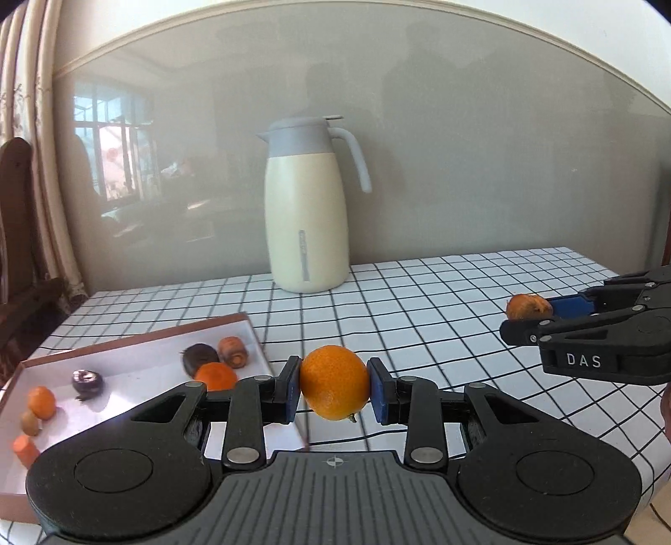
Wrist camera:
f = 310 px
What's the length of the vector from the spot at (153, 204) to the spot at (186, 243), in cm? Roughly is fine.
around 11 centimeters
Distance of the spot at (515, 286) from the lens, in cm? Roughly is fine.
around 47 centimeters
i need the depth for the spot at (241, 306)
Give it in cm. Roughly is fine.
around 47 centimeters
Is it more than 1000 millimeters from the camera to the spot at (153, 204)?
no
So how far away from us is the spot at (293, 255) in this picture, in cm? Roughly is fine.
around 47 centimeters
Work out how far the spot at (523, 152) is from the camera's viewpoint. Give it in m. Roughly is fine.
around 0.56 meters
